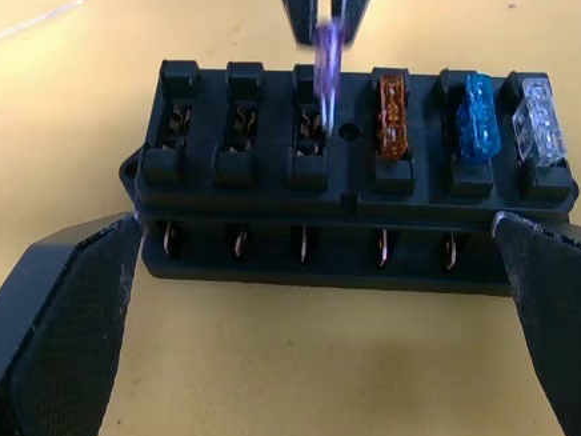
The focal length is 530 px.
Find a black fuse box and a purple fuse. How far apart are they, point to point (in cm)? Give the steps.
Black fuse box: at (237, 183), depth ~ 10.9 cm
Purple fuse: at (329, 42), depth ~ 9.3 cm
Offset across the image ~ 3.0 cm
Depth offset = 10.9 - 9.3 = 1.6 cm
Distance = sqrt(offset across the image**2 + depth offset**2) = sqrt(3.0**2 + 1.6**2) = 3.4 cm
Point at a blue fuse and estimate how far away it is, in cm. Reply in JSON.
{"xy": [475, 116], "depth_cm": 10.9}
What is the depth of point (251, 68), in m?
0.120
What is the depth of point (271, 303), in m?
0.126
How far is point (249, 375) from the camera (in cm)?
11.7
